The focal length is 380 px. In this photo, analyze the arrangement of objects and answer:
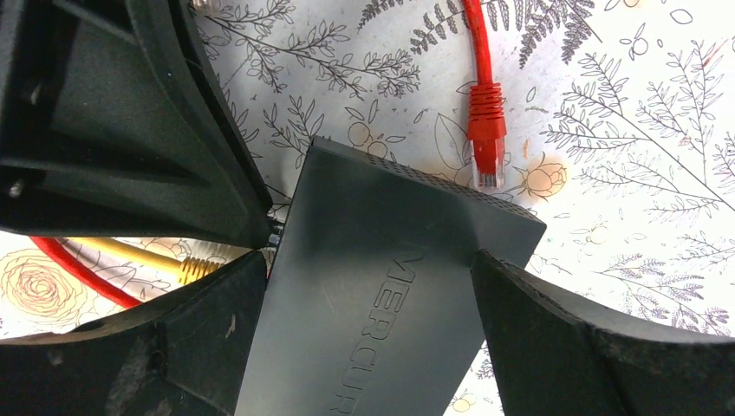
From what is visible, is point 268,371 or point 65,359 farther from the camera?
point 268,371

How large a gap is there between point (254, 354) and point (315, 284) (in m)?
0.042

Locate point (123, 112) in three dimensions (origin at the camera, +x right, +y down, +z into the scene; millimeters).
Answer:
(-63, -25, 94)

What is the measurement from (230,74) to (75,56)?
0.204ft

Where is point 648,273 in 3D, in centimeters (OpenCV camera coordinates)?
(14.7, 3.2, 19.6)

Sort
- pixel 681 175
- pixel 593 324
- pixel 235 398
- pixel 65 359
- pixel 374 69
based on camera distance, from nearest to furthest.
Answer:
1. pixel 65 359
2. pixel 593 324
3. pixel 235 398
4. pixel 374 69
5. pixel 681 175

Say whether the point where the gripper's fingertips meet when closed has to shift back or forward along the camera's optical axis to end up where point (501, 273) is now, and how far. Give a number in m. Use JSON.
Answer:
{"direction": "back", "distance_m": 0.033}

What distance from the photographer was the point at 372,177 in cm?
13.5

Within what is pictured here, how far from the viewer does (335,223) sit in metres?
0.140

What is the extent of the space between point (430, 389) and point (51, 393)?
15.2 cm

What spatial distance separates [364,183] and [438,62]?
58 millimetres

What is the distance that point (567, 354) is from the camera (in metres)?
0.077

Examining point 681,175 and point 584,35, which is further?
point 681,175

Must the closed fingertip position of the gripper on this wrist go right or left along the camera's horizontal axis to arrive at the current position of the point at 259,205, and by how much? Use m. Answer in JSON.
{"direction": "left", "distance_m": 0.038}

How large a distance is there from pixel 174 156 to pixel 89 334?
55 millimetres

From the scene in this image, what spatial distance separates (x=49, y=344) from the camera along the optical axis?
5.3 cm

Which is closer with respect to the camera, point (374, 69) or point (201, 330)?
point (201, 330)

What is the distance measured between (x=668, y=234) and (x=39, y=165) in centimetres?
25.2

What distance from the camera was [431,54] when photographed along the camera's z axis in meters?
0.146

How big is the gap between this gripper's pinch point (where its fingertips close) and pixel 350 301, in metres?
0.019

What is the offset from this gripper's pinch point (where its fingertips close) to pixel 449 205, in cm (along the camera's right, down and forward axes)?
(3.0, -2.1, -0.7)

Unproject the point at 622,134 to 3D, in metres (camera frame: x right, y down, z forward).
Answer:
(0.113, -0.035, 0.167)

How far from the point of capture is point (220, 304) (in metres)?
0.104

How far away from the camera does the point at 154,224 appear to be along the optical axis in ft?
0.394

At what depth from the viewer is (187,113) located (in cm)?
9.5

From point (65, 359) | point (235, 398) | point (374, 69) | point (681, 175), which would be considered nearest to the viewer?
point (65, 359)

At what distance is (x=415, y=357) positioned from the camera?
0.166 meters
